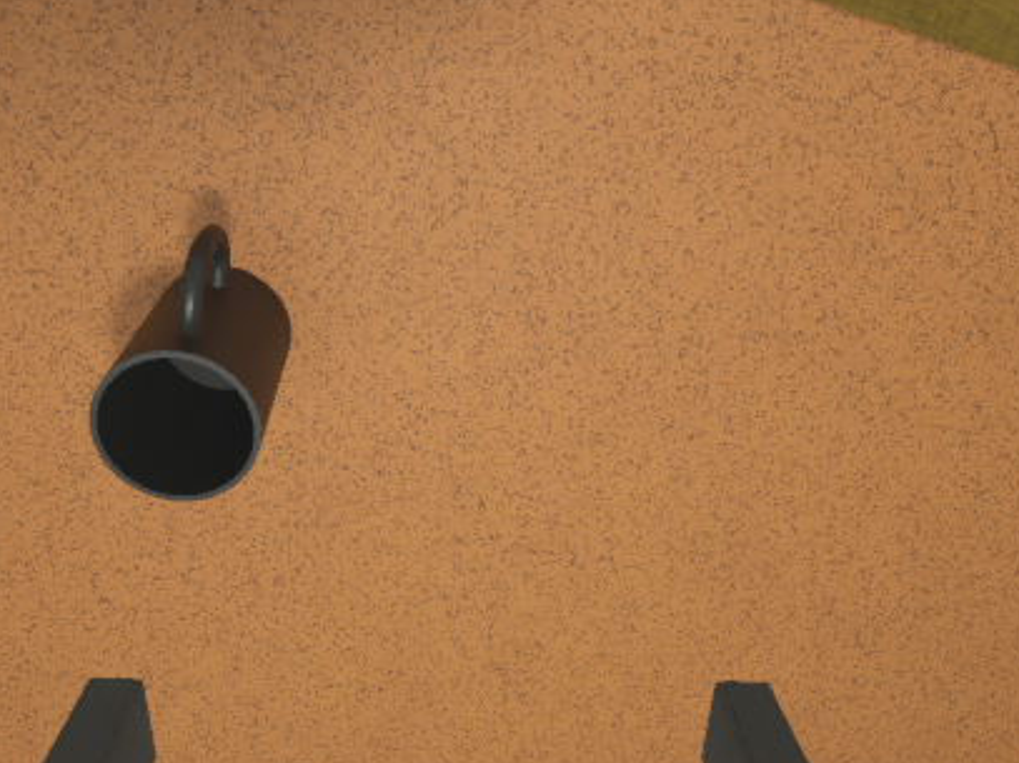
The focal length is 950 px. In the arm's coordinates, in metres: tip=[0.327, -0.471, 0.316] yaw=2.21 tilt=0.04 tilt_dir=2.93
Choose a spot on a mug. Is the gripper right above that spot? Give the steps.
Mug: pixel (184, 404)
Where the gripper would land: (413, 119)
Offset right in the image ≈ -0.118 m
Offset up in the image ≈ -0.137 m
Image right, in the arm's axes = (cos(yaw), sin(yaw)) = (cos(2.21), sin(2.21)) = (-0.597, 0.803)
Image up, in the arm's axes = (-sin(yaw), cos(yaw)) = (-0.803, -0.597)
Move = offset right * image right + offset up * image up = -0.118 * (-0.597, 0.803) + (-0.137) * (-0.803, -0.597) = (0.180, -0.013) m
Target = tip + move = (0.327, -0.471) + (0.180, -0.013) = (0.507, -0.484) m
Length of the move = sqrt(0.180^2 + (-0.013)^2) = 0.180 m
Lined up (within 0.02 m)? 0.180 >= 0.02, so no
